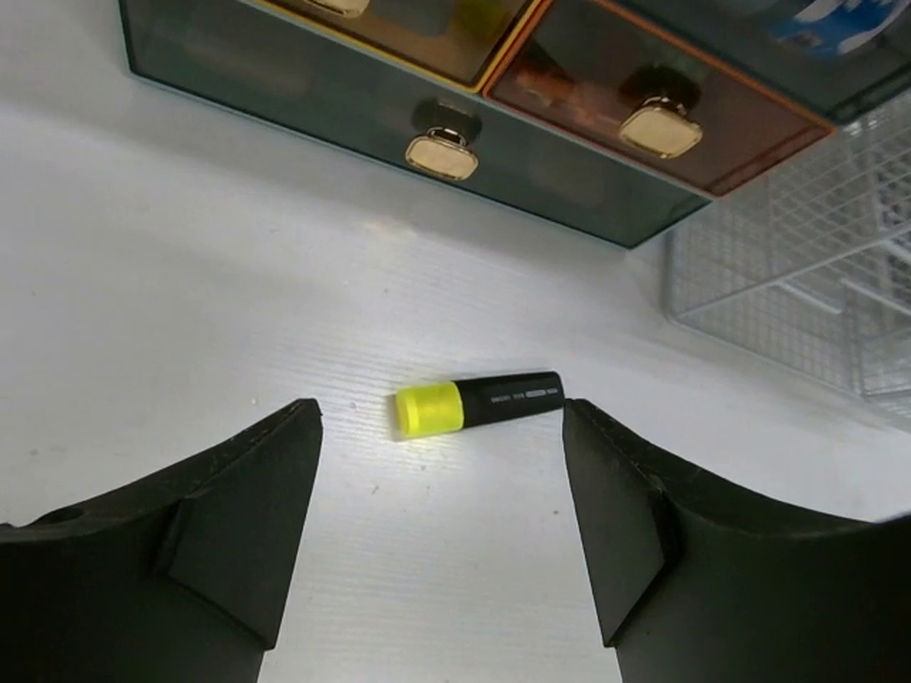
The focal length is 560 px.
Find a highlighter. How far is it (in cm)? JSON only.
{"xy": [450, 406], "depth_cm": 29.9}
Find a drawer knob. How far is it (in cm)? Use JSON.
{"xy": [437, 152], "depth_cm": 30.2}
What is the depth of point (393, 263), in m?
0.325
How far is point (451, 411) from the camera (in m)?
0.299
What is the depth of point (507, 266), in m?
0.358
